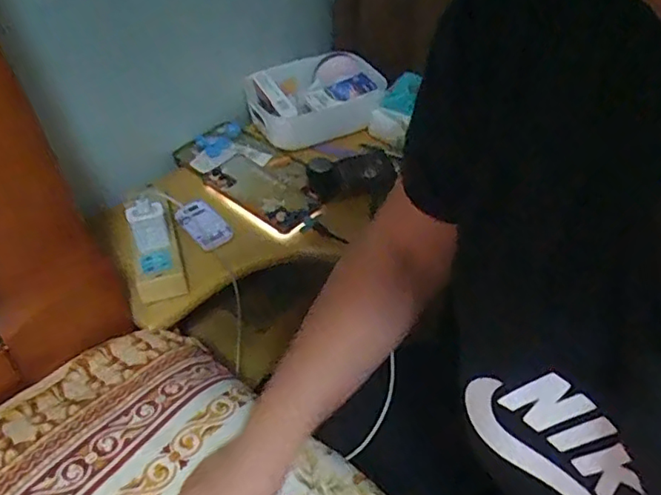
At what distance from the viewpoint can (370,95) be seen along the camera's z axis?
0.864 metres

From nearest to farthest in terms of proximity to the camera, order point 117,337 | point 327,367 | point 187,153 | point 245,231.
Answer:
point 327,367 < point 117,337 < point 245,231 < point 187,153

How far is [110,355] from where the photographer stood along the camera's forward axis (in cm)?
57.9

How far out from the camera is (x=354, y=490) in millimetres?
487

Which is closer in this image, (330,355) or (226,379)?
(330,355)

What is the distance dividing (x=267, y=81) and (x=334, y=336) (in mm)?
585

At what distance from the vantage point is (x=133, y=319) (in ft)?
2.044

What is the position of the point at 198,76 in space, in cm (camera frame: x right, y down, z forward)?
(-18.0, -23.4, 76.9)

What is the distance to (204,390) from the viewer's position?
0.533 meters

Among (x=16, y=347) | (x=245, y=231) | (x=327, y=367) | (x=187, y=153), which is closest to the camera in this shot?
(x=327, y=367)

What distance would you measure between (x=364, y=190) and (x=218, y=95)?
265 mm

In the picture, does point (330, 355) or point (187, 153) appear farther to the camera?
point (187, 153)

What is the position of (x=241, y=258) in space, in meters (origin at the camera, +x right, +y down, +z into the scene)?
(-0.111, 0.013, 0.700)

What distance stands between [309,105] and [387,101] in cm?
13.3

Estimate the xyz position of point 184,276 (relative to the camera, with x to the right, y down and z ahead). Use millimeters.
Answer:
(-171, 34, 656)

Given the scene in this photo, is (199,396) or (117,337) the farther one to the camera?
(117,337)

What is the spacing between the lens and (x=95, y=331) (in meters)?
0.587

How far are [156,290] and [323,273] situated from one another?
0.938 ft

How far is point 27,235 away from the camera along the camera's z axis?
0.517 metres

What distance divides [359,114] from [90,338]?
51.2 cm

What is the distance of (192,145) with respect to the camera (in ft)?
2.770

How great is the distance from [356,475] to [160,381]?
205mm

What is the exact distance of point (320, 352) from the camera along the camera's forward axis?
1.429ft
